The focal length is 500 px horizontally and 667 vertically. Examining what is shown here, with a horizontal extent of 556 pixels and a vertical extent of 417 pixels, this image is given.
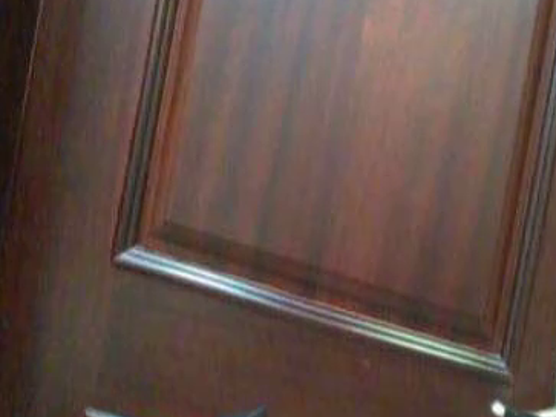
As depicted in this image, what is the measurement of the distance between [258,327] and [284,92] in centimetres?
18.4

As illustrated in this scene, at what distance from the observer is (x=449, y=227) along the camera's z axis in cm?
49.3

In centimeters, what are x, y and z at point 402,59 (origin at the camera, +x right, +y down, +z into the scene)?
(12.9, -11.7, 51.2)

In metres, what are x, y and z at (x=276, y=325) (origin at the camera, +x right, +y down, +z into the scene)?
(0.000, 0.091, 0.518)

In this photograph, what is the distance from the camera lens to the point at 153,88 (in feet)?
1.798

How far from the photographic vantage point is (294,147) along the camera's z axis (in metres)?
0.528

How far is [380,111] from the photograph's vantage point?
0.514m

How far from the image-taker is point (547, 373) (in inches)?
18.37

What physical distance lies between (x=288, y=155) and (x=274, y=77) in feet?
0.206

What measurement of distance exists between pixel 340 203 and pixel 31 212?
0.319 m

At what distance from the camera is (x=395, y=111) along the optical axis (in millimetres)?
511

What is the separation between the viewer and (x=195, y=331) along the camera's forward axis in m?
0.532

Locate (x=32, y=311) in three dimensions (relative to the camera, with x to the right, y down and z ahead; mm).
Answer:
(-248, 81, 556)

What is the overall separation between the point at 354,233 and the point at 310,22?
0.171 meters

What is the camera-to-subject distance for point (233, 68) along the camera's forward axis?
543mm

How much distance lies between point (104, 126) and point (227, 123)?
0.412 feet

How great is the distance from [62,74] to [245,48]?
19.0cm

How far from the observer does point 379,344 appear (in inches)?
19.58
